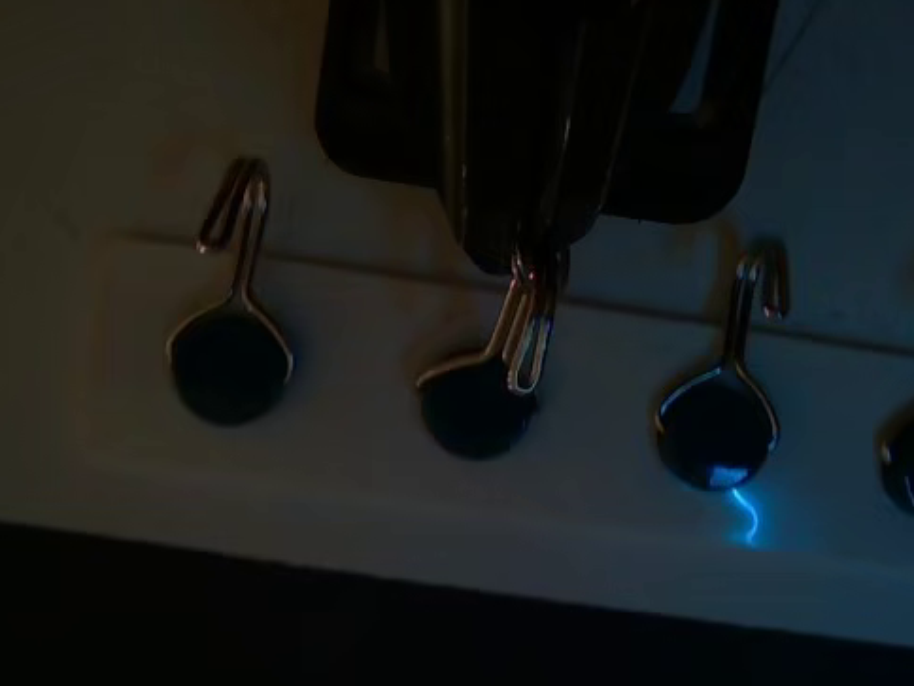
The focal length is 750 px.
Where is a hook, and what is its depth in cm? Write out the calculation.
Pixel: (765, 259)
Edges: (732, 299), (788, 307)
Apparent size = sqrt((788 - 732)**2 + (307 - 299)**2) = 57 px
Real size ~ 1.0 cm
Distance from the camera = focal length * real size / apparent size = 750 * 1.0 / 57 = 13.2 cm
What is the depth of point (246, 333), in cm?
12.6
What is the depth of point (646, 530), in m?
0.136
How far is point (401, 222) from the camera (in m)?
0.126
